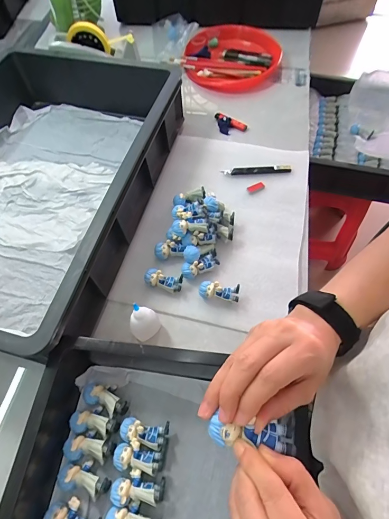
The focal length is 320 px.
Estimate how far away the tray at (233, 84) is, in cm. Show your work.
Edge pixels: (183, 56), (282, 56)
Actual size ≈ 25.5 cm
Apparent size = 282 − 183 = 99 px
Depth = focal length × actual size ÷ apparent size = 320 × 25.5 ÷ 99 = 82.4 cm
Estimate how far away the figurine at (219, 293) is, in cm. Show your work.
Edge pixels: (198, 289), (239, 293)
Actual size ≈ 6.5 cm
Apparent size = √((239 − 198)² + (293 − 289)²) = 41 px
Depth = focal length × actual size ÷ apparent size = 320 × 6.5 ÷ 41 = 50.7 cm
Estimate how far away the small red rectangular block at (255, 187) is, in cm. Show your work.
Edge pixels: (247, 191), (264, 184)
Actual size ≈ 3.7 cm
Apparent size = √((264 − 247)² + (191 − 184)²) = 18 px
Depth = focal length × actual size ÷ apparent size = 320 × 3.7 ÷ 18 = 65.8 cm
